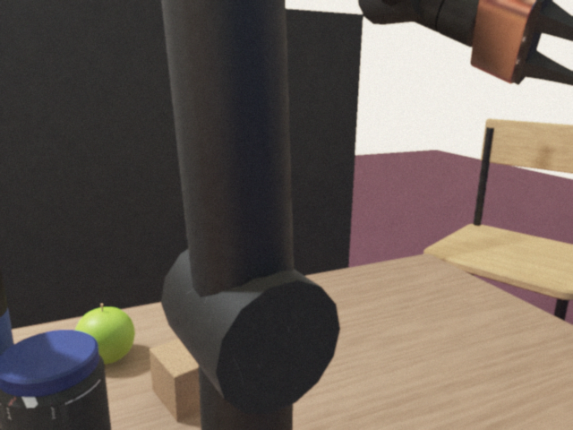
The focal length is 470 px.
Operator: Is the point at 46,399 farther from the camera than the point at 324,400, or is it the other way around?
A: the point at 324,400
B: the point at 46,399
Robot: A
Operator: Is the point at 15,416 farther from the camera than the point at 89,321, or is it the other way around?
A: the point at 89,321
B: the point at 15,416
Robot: A
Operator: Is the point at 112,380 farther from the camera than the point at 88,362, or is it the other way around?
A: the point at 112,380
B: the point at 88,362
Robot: A
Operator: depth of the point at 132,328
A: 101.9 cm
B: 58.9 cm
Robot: B
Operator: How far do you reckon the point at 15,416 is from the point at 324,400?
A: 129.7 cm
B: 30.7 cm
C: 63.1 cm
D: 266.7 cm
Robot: B
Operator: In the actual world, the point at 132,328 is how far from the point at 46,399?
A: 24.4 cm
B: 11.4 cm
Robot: A
